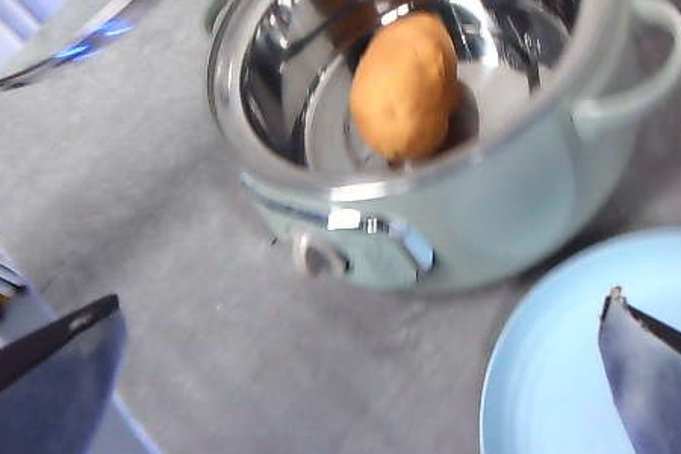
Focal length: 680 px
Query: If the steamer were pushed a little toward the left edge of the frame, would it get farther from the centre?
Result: no
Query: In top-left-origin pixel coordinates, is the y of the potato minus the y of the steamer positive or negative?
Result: negative
